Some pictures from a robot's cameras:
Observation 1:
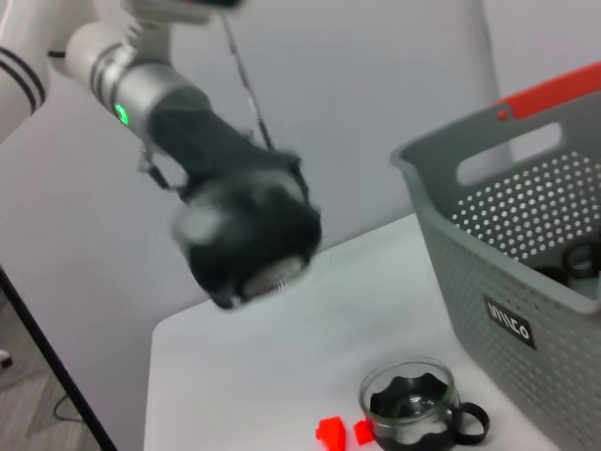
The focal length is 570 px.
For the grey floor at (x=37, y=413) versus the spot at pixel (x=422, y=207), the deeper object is the grey floor at (x=37, y=413).
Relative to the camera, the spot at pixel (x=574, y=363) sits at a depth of 32cm.
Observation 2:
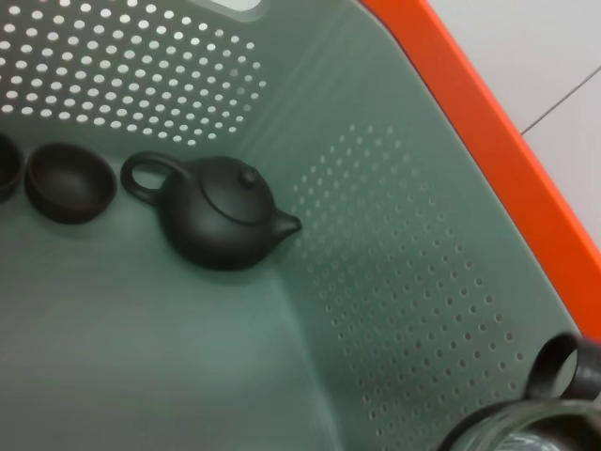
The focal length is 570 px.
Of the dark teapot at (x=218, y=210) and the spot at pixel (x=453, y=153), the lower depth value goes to the spot at pixel (x=453, y=153).
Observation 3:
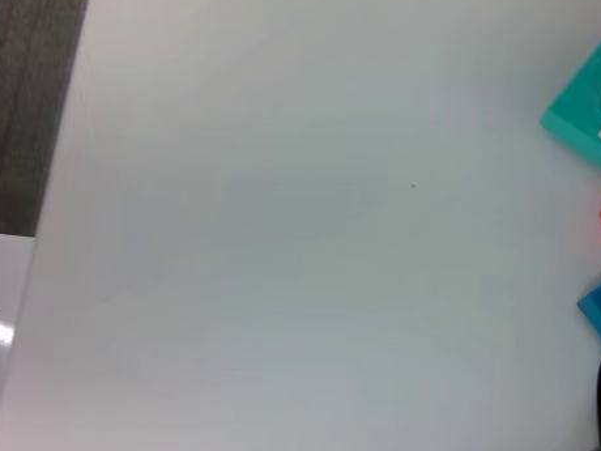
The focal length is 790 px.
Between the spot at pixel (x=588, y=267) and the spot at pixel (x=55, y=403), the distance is 15cm.
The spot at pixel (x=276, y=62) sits 25cm from the camera.
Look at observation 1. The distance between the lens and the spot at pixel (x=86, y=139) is 70cm.
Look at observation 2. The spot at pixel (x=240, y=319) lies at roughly 36cm from the camera.
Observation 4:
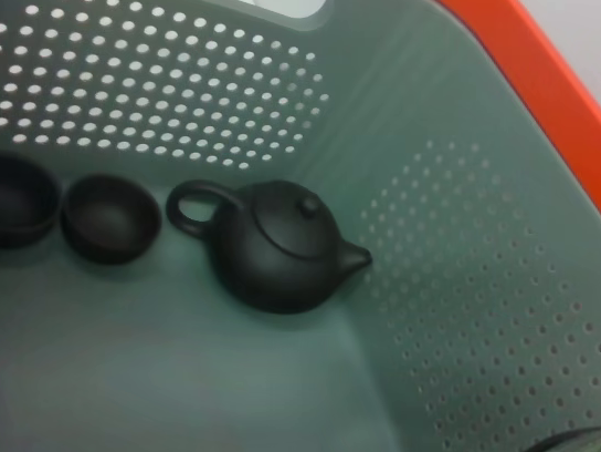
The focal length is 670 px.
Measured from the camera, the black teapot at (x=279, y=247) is 35cm away.
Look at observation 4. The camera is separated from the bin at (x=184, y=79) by 33cm.
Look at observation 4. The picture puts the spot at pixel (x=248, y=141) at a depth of 38cm.
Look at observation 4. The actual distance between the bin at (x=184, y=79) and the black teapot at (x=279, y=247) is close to 10cm.
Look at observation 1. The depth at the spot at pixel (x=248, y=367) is 63cm.
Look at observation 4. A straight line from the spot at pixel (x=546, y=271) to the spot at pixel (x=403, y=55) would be 13cm long.
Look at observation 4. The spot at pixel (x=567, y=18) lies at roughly 36cm from the camera.
